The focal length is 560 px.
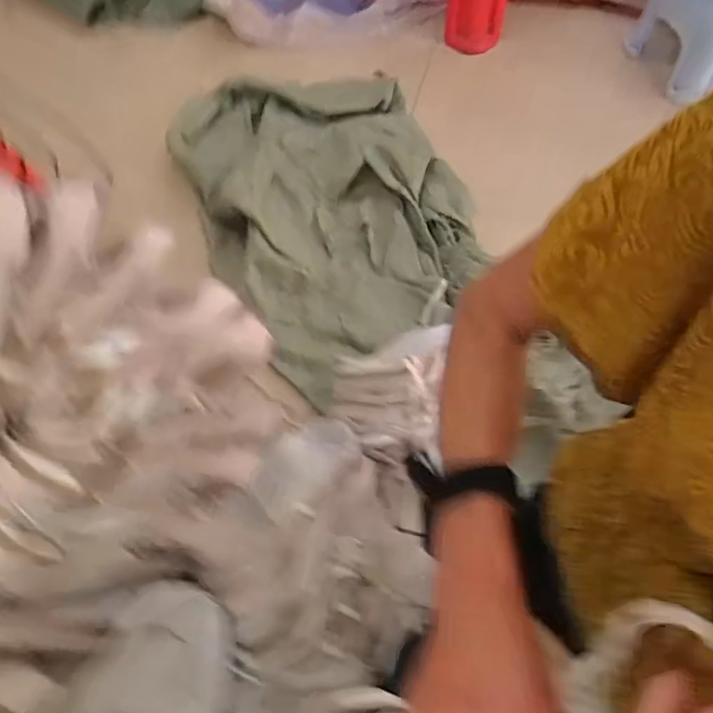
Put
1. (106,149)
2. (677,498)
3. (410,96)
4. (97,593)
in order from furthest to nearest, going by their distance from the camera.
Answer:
(410,96), (106,149), (97,593), (677,498)

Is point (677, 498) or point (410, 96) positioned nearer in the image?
point (677, 498)

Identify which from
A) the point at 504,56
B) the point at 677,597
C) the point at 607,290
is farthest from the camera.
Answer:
the point at 504,56

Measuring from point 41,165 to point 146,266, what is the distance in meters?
0.717

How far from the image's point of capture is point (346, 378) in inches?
30.07

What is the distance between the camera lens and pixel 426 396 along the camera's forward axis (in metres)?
0.728

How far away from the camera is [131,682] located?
0.552 metres

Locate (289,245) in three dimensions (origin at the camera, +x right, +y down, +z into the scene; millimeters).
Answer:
(-111, -186, 960)

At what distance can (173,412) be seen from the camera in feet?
1.733

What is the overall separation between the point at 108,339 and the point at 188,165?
2.136 feet

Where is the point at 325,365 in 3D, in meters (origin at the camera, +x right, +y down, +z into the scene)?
(-0.047, 0.014, 0.865)

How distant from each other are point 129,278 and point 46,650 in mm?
328

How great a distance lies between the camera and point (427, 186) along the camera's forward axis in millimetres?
1014

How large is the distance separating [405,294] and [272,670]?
0.571 m

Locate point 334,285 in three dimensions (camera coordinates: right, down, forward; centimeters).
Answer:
(-3.6, -11.7, 93.6)

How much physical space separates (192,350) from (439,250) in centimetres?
51.8

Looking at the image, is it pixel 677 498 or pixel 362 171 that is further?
pixel 362 171

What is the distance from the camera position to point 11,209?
499mm

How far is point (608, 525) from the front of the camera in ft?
1.198

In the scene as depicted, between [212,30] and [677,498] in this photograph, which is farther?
[212,30]

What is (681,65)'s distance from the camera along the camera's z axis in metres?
1.093

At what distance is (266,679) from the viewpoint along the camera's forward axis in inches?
21.89

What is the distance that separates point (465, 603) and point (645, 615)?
0.091m
